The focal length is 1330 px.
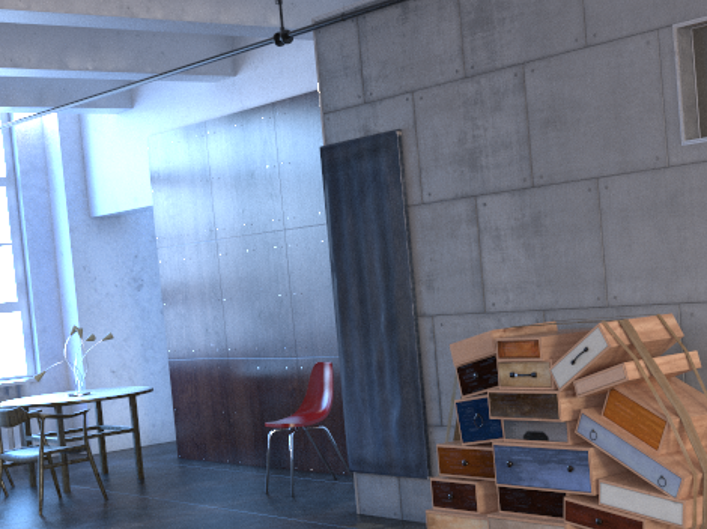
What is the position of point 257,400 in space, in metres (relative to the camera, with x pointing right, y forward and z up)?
(-0.84, 11.99, -1.22)

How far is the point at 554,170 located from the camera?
7.34 meters

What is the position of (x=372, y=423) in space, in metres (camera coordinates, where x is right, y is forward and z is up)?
(0.13, 8.82, -1.05)

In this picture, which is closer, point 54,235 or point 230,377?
point 230,377

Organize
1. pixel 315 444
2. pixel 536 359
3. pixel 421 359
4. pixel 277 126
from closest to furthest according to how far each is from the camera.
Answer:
pixel 536 359
pixel 421 359
pixel 315 444
pixel 277 126

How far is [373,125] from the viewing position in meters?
8.66

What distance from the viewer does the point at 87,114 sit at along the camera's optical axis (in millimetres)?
14370

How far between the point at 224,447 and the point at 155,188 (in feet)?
8.63

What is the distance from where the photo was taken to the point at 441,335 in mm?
8236

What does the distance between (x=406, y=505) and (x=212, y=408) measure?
14.3 feet

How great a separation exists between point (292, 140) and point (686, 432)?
19.7ft

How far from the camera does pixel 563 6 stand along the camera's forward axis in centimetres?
721

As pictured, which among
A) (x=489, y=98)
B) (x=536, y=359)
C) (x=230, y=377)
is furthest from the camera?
(x=230, y=377)

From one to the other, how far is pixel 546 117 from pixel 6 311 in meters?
8.60

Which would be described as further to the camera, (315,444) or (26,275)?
(26,275)

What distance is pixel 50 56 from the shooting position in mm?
10985

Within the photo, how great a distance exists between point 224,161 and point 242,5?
2650mm

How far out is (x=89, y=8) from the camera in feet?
29.6

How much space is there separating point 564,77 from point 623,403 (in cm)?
202

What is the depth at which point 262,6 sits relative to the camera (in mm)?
9792

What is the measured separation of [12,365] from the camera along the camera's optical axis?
14457 millimetres

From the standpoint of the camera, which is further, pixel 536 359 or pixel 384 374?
pixel 384 374

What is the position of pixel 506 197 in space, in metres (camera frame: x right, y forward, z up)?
(0.88, 7.67, 0.39)
